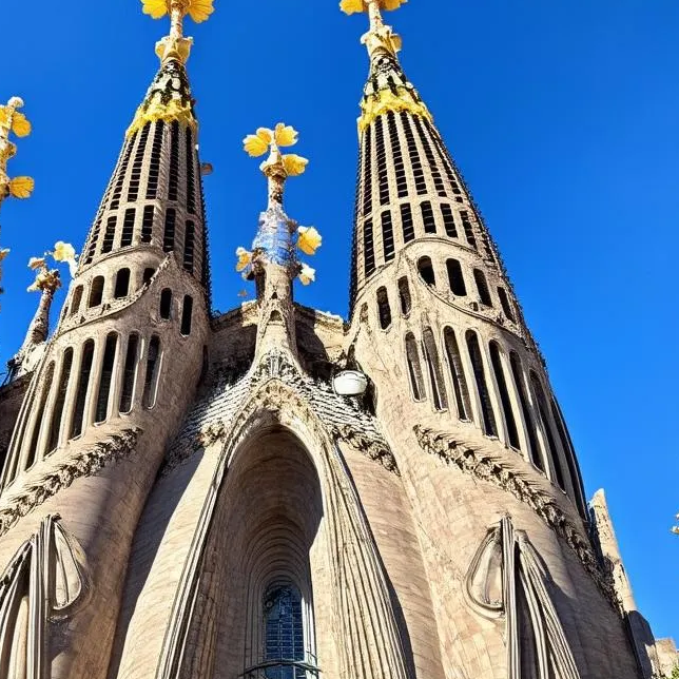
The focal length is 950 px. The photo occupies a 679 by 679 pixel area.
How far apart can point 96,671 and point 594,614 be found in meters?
8.67

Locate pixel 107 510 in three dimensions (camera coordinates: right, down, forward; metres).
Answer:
(-4.50, 3.31, 18.35)

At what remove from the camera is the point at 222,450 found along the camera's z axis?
61.1 ft

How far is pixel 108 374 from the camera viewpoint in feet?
70.2

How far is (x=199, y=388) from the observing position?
78.6 feet

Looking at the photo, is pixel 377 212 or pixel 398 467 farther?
pixel 377 212

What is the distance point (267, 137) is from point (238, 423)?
51.2 feet

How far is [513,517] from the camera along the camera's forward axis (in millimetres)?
17755

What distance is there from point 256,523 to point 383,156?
1310cm

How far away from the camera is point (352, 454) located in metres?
19.7

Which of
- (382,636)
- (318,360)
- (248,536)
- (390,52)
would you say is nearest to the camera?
(382,636)

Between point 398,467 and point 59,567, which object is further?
point 398,467

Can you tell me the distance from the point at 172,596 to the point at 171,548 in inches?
49.5

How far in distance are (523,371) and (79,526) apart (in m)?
9.99

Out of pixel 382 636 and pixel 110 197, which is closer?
pixel 382 636

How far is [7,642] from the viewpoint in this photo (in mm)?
15382

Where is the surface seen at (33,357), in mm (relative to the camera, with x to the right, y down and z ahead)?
(-9073, 557, 27717)

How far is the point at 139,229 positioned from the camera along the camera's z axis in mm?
24964

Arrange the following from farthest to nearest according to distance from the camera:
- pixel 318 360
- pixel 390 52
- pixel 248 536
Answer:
pixel 390 52 > pixel 318 360 > pixel 248 536

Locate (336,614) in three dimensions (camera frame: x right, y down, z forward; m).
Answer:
(-0.06, 4.59, 16.32)

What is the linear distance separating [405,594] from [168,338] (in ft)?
29.0

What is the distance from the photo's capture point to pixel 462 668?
1609cm

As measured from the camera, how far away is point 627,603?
19.7 metres
